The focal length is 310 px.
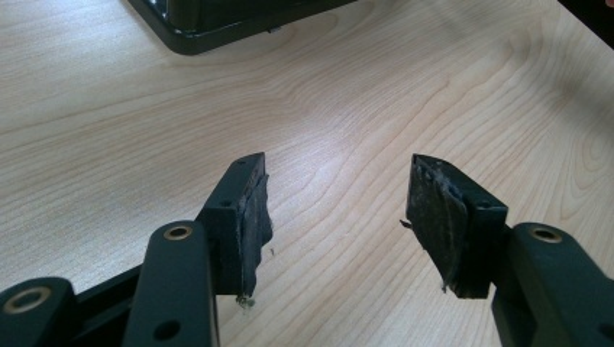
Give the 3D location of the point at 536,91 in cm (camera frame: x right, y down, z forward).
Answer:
(21.8, -7.7, 29.4)

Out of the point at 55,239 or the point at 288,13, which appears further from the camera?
the point at 288,13

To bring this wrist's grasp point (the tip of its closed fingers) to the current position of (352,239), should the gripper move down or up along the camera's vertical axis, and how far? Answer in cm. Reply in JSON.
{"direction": "down", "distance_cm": 2.7}

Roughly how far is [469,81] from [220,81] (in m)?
0.207

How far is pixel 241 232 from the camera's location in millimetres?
76

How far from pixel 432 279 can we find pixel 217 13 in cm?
18.8

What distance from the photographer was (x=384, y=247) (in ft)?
0.532

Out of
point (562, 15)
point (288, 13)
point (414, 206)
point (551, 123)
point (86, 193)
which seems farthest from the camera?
point (562, 15)

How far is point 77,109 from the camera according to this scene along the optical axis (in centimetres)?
14.2

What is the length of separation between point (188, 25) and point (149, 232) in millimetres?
110

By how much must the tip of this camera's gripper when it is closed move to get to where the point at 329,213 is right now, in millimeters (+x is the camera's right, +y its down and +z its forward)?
(2, 14, 48)

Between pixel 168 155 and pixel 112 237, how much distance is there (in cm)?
4.3

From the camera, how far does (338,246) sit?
154mm

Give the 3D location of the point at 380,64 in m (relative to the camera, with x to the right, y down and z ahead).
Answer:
(0.055, -0.080, 0.232)

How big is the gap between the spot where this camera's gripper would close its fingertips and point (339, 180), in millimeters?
60

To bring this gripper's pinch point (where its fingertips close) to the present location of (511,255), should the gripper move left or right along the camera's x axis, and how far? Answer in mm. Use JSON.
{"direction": "right", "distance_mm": 34}

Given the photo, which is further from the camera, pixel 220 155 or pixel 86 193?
pixel 220 155

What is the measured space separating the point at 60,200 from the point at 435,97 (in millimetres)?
235

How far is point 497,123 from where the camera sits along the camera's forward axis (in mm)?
247

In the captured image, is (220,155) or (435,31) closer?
(220,155)

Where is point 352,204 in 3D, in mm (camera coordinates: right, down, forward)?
(25, 17, 168)

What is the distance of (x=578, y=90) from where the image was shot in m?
0.326

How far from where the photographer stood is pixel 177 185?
0.141m

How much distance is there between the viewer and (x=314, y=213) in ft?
0.518

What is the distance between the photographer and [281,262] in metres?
0.141

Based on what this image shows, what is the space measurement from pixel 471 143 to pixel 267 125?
150mm

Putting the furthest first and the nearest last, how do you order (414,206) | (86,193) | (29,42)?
1. (29,42)
2. (86,193)
3. (414,206)
